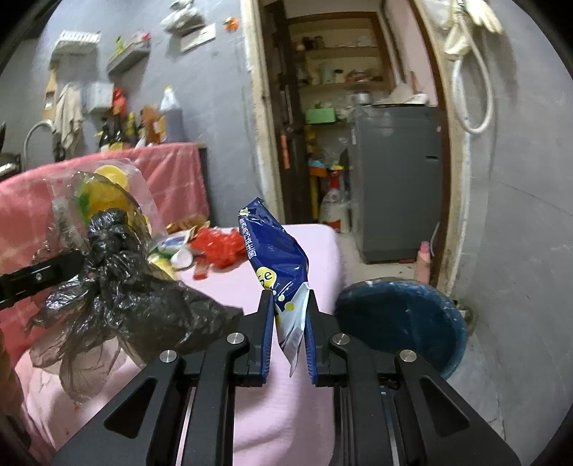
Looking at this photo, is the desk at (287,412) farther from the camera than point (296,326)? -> yep
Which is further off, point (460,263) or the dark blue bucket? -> point (460,263)
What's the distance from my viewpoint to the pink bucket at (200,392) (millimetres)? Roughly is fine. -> not in the image
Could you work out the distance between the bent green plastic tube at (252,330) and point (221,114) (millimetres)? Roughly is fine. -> not in the image
